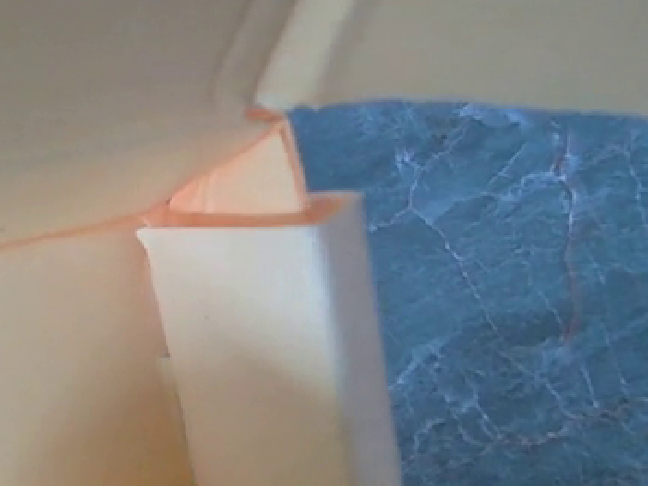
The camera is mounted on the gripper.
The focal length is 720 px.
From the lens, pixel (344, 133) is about 0.17 m away.
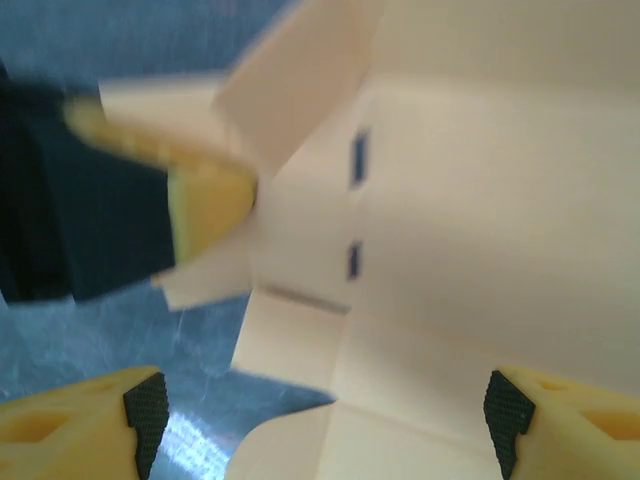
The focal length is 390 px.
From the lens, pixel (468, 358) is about 0.16 m away.
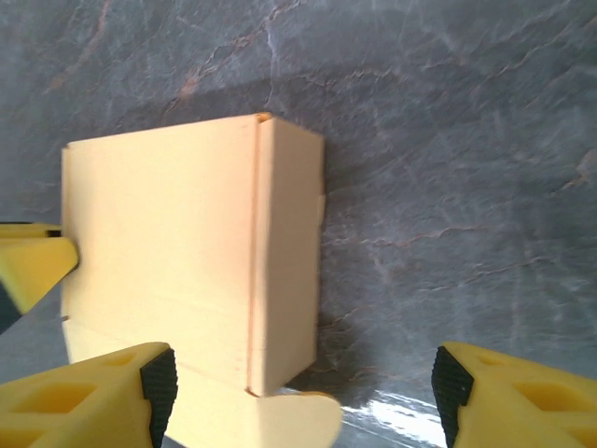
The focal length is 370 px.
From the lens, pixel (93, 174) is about 0.19 m away.
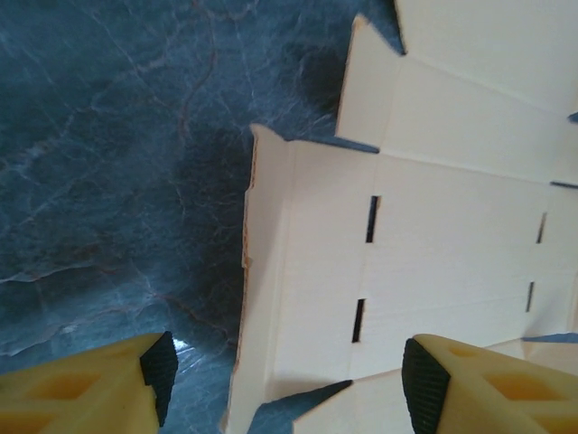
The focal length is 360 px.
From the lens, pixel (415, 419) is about 0.09 m away.
